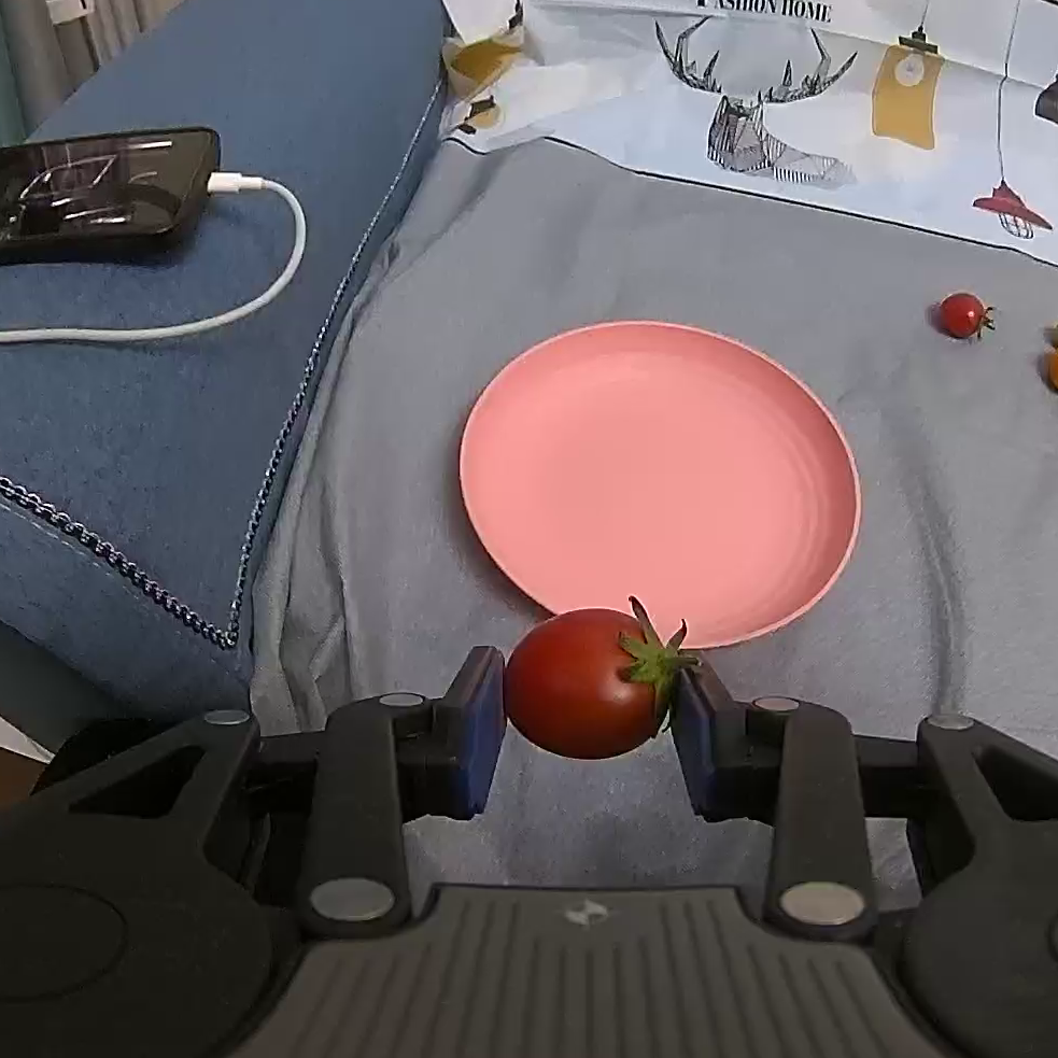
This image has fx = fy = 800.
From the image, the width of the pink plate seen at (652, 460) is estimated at 20.1cm.
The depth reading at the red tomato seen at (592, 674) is 13.2cm.
